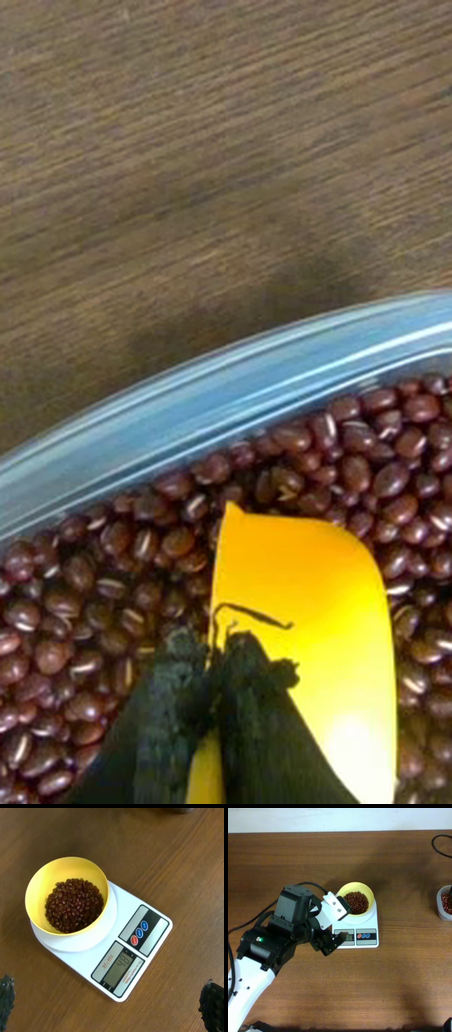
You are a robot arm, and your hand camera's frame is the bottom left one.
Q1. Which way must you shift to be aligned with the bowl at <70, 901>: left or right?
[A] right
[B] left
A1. B

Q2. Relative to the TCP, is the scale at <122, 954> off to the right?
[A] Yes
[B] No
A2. A

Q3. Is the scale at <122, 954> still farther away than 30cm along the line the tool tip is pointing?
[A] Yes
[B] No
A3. B

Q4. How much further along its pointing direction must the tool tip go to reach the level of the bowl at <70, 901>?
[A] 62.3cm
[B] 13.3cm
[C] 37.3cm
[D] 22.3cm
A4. D

